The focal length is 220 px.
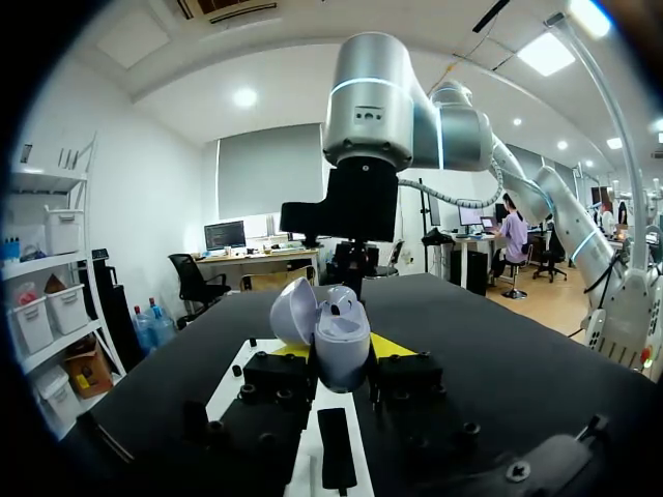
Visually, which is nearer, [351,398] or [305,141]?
[351,398]

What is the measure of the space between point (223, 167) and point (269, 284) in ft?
7.765

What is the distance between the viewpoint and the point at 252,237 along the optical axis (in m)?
2.770

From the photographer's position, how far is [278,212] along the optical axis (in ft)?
9.098

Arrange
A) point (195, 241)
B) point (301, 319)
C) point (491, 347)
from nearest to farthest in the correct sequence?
point (301, 319) < point (491, 347) < point (195, 241)

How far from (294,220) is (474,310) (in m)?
0.373

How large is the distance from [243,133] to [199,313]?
2.486 meters

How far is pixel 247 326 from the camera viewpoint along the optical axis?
0.388 meters

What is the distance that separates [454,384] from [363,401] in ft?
0.337

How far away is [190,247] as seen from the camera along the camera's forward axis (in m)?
2.378

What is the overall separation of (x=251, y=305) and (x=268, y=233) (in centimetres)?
241.6

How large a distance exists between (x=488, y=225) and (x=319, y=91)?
2.664m

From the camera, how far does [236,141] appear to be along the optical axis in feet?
8.639

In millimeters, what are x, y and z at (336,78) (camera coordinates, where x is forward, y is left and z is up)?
(188, 6, 196)

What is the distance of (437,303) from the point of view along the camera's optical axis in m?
0.427

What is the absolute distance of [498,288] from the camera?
2.349 meters

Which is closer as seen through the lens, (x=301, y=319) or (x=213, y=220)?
(x=301, y=319)

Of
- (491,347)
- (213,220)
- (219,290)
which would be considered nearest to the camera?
(491,347)

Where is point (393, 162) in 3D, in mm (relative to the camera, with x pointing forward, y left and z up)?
(192, -49, 87)

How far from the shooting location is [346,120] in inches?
6.86

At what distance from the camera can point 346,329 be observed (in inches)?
3.51

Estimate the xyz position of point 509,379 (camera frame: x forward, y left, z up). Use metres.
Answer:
(0.160, -0.189, -0.143)

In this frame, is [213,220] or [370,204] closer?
[370,204]
